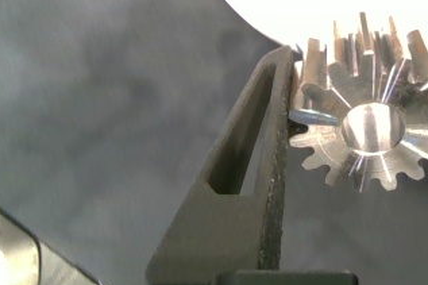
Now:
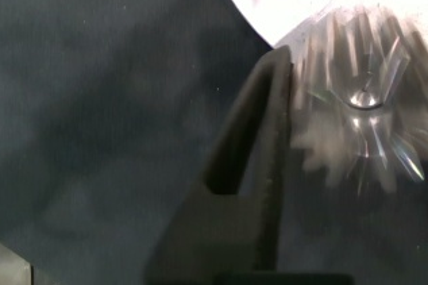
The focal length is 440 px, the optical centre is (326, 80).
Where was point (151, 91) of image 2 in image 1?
[146, 64]
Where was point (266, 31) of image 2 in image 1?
[241, 5]
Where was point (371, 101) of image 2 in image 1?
moved
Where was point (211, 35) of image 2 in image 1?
[195, 12]
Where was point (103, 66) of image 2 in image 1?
[104, 43]
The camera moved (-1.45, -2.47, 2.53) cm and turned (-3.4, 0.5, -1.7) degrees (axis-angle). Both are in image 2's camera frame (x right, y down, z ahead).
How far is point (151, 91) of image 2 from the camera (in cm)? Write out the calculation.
Match in image 1: (146, 64)
Lens distortion: small
With the camera's turn undone = (146, 64) rotated by (3.4, -0.5, 1.7) degrees = (142, 32)
Disparity in y = 32 - 91 = -59 px
Pixels from centre = 32 - 80 = -48 px
Depth = (focal length · move down - pixels from centre · move ahead) / disparity = (440 · (-2.47) - (-48) · 2.53) / (-59) = (-1086.8 - (-121.44)) / (-59) = -965.36 / (-59) = 16.4 cm
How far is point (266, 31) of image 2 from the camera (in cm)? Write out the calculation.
Match in image 1: (241, 5)
Lens distortion: small
With the camera's turn undone = (241, 5) rotated by (3.4, -0.5, 1.7) degrees = (239, -25)
Disparity in y = -25 - 31 = -56 px
Pixels from centre = -25 - 80 = -105 px
Depth = (focal length · move down - pixels from centre · move ahead) / disparity = (440 · (-2.47) - (-105) · 2.53) / (-56) = (-1086.8 - (-265.65)) / (-56) = -821.15 / (-56) = 14.7 cm
